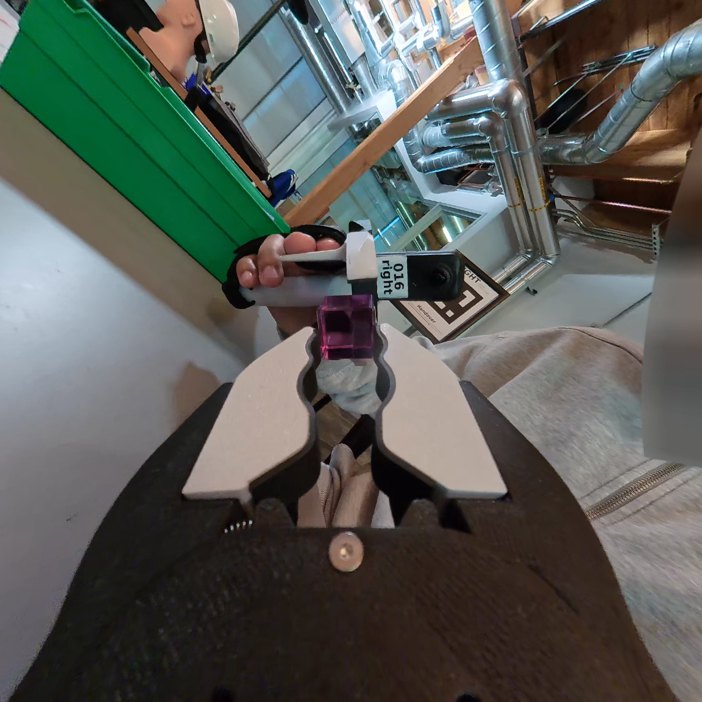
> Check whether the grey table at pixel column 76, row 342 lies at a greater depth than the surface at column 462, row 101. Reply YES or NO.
NO.
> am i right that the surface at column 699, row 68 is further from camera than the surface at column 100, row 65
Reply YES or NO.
YES.
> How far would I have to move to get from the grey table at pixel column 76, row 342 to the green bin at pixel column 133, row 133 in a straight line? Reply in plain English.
Straight-line distance, the grey table at pixel column 76, row 342 to the green bin at pixel column 133, row 133: 0.251 meters.
